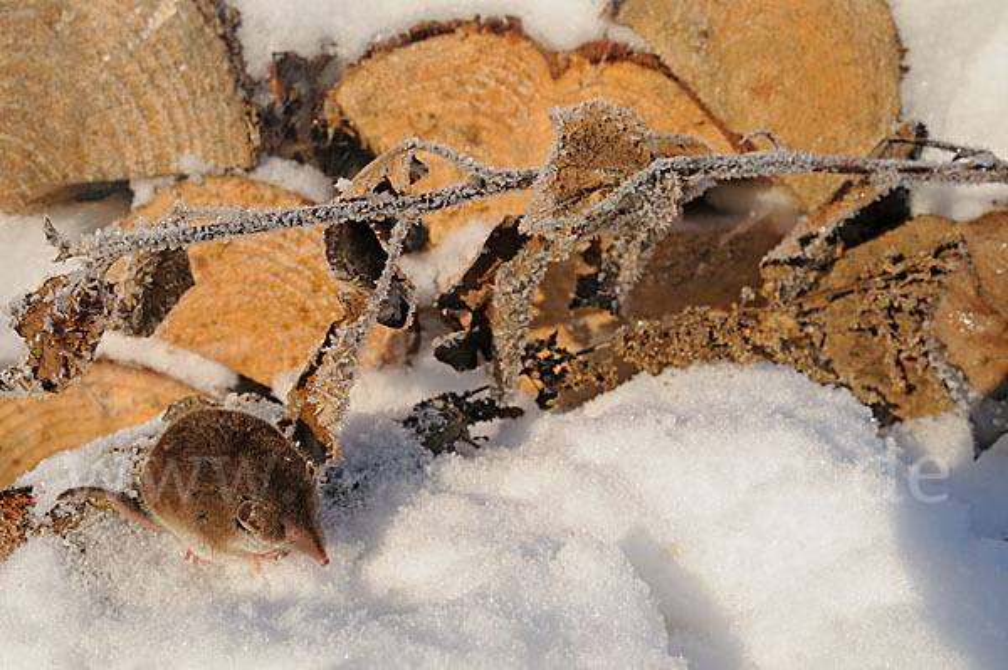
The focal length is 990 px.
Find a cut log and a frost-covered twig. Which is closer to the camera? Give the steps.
Cut log: pixel (501, 98), depth ≈ 31.6 cm
Frost-covered twig: pixel (293, 219), depth ≈ 24.1 cm
Comparison: 24.1 < 31.6
Closer to the camera: frost-covered twig
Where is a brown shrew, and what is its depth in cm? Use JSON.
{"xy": [227, 491], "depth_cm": 25.0}
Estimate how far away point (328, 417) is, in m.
0.262
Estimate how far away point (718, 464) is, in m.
0.294
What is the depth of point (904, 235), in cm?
32.3
